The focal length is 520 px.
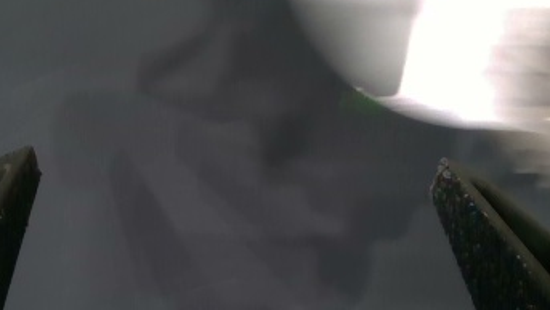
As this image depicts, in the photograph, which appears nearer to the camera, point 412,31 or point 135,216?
point 412,31

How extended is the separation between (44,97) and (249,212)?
3.07 inches

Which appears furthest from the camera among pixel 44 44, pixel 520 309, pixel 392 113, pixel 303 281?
pixel 303 281

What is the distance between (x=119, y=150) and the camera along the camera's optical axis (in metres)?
0.166

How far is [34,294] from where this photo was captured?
0.191m

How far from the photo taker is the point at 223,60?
0.156 metres

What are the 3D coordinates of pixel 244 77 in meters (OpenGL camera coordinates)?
(-0.010, 0.023, -0.159)

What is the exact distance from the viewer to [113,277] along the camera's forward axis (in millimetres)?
189

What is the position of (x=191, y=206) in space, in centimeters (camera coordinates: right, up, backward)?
(-2.9, -1.8, -17.8)

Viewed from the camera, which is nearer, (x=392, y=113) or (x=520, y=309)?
(x=520, y=309)

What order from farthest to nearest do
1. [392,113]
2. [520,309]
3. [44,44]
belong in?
[392,113] > [44,44] > [520,309]

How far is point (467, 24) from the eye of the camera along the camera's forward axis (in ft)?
0.500

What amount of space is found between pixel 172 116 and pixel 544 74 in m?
0.108

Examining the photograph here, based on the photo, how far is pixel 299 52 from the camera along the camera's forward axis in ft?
0.515

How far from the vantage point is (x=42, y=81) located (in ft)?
0.502

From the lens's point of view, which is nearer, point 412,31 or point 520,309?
point 520,309

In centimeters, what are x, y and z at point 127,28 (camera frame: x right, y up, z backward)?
(-4.3, 3.7, -14.9)

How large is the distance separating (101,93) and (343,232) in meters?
0.095

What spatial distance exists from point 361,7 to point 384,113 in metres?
0.036

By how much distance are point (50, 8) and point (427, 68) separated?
109 millimetres

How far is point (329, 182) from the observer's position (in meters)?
0.178

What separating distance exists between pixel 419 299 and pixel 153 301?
4.00 inches

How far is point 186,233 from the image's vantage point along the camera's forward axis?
0.601ft
